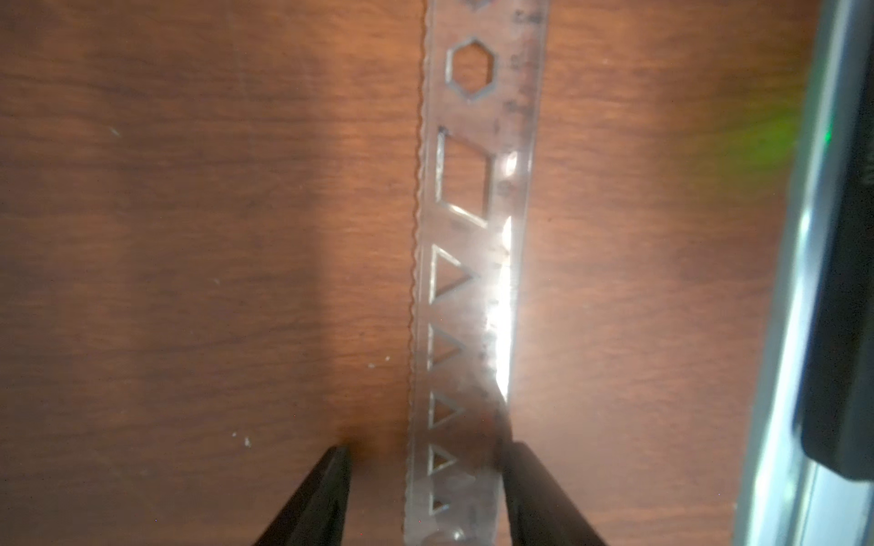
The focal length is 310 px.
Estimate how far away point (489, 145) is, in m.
0.082
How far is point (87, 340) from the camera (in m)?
0.090
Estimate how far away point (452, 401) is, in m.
0.090
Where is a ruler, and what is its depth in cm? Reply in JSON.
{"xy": [469, 243], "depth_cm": 8.6}
